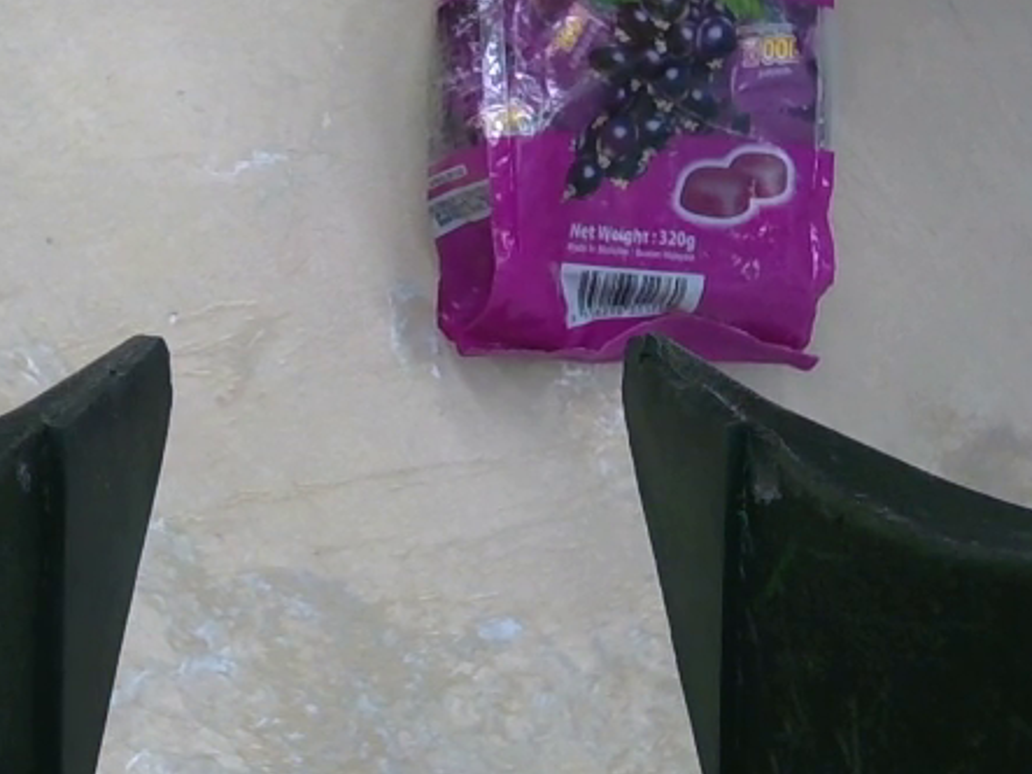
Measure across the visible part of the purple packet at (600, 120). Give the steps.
Real span ≈ 12.8 cm
Edge pixels: (441, 115), (822, 127)
Apparent span = √((822 - 441)² + (127 - 115)²) = 381 px
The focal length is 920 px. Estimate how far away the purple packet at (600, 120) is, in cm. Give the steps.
Depth = focal length · real span / apparent span = 920 · 12.8 / 381 = 30.9 cm
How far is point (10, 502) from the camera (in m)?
0.089
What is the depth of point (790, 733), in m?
0.087
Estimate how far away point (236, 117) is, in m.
0.331
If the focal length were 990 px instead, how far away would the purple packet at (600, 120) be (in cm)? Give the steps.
Depth = focal length · real span / apparent span = 990 · 12.8 / 381 = 33.3 cm
